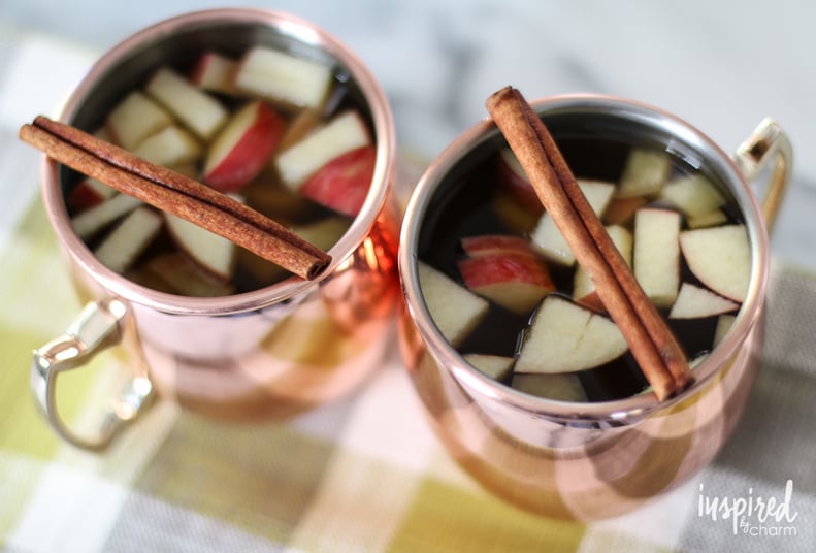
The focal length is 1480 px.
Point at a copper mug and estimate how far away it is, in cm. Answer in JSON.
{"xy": [233, 328], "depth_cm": 35.0}
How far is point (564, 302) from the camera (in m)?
0.35
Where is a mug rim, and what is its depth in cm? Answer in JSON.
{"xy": [555, 405], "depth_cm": 32.0}
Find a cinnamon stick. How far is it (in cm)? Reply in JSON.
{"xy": [591, 245], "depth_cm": 33.6}
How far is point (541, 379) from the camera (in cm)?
33.9
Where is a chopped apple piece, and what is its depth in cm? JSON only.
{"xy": [568, 339], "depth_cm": 34.4}
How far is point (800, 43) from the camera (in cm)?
46.9
